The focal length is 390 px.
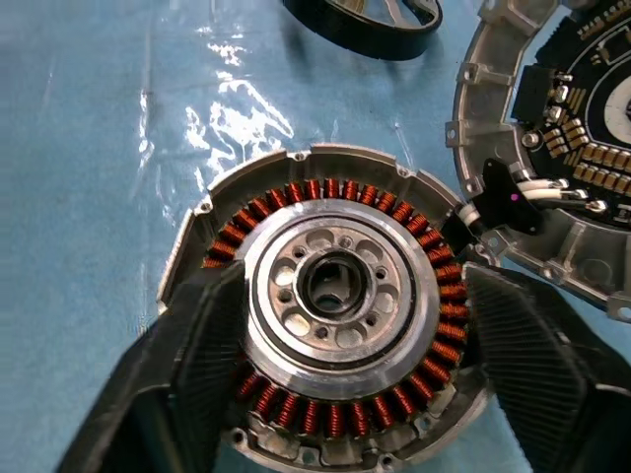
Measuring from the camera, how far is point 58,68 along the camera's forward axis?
18.6 cm

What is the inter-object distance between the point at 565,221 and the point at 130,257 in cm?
13.8

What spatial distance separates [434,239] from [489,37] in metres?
0.058

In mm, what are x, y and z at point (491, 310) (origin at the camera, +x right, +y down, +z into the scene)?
(42, 17, 89)

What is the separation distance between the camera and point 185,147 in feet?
0.542

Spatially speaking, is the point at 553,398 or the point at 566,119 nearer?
the point at 553,398

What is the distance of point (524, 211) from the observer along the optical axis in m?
0.101

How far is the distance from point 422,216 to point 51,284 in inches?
5.10

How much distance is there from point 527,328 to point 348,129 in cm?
12.3

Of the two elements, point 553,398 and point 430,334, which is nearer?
point 553,398

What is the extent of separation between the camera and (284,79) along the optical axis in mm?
186

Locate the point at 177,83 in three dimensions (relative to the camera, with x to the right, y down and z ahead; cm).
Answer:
(-6.3, -7.3, 18.2)

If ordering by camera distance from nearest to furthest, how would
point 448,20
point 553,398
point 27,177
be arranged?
1. point 553,398
2. point 27,177
3. point 448,20

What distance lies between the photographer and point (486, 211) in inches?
4.28

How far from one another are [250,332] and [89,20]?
20.1cm

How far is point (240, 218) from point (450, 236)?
0.210ft

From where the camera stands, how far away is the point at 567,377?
0.201 feet

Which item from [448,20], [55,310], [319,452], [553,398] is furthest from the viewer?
[448,20]

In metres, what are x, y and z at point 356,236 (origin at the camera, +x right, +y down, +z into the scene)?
(0.014, -0.001, 0.114)

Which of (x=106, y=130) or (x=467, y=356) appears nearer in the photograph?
(x=467, y=356)

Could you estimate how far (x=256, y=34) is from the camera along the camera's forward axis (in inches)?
7.84

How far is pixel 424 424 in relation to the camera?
0.314 feet

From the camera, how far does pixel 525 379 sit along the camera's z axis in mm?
74
